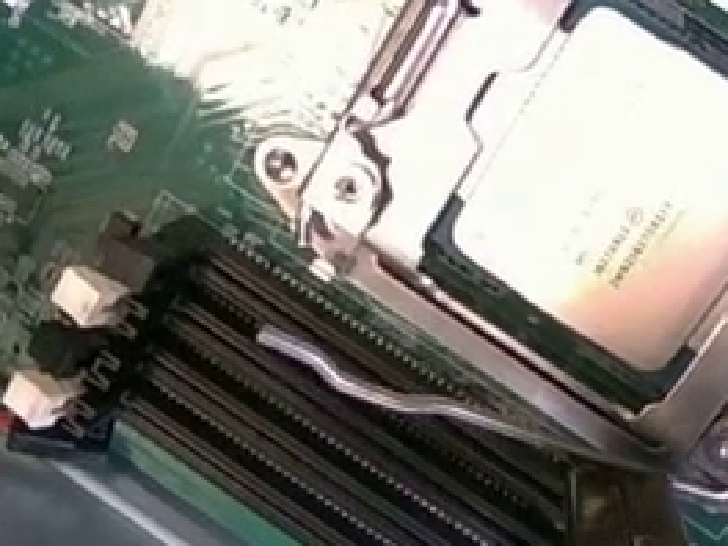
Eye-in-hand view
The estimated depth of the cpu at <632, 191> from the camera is 149 millimeters.
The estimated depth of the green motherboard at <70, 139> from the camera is 186 millimeters.
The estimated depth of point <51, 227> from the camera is 191 millimeters.
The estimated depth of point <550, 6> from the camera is 147 millimeters.
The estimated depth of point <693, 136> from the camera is 144 millimeters.
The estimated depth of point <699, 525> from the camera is 167 millimeters.
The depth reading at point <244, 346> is 181 millimeters.
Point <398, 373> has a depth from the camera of 175 millimeters.
